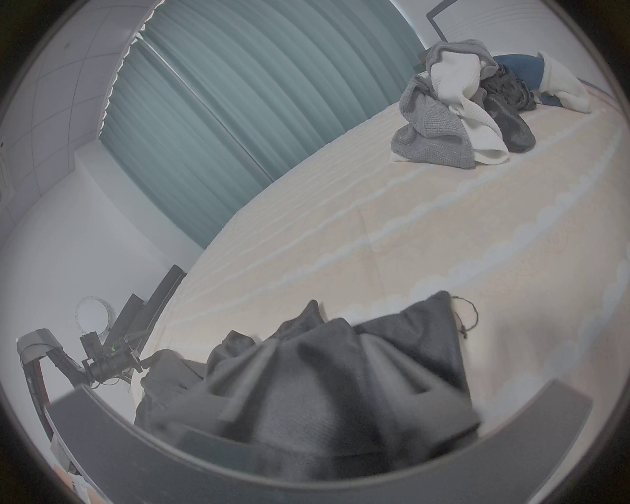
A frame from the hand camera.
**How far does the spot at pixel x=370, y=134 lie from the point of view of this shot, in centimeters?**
~49.2 centimeters

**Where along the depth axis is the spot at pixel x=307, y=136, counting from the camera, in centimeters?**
~122.6 centimeters

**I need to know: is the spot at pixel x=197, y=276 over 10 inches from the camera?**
yes

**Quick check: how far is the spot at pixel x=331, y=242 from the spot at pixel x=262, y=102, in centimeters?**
~152.3 centimeters

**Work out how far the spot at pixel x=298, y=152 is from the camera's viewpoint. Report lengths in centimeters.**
~133.1 centimeters

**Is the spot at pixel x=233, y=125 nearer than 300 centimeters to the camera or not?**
yes

